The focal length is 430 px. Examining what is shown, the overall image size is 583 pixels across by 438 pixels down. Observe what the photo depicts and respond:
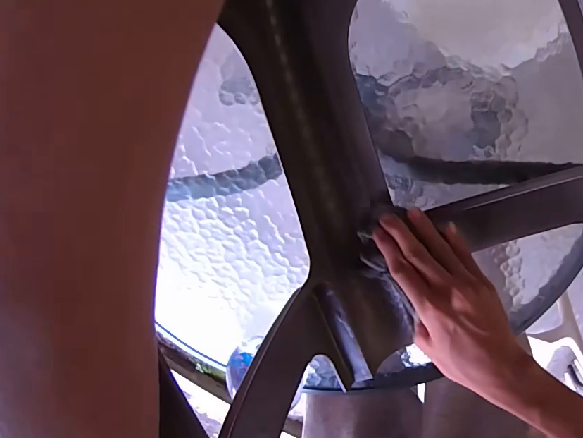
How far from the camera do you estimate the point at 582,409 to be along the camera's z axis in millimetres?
290

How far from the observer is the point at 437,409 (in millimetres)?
506

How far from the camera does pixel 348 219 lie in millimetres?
380

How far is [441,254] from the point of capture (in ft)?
1.133

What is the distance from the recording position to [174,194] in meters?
0.420

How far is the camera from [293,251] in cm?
43.8

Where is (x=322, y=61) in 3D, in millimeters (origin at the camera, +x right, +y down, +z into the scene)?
(19, -125, 332)

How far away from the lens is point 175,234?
0.446 metres

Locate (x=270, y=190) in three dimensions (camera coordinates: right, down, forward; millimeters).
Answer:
(-20, -27, 410)

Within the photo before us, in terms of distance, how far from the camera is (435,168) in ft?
1.238

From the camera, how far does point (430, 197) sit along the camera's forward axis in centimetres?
38.7
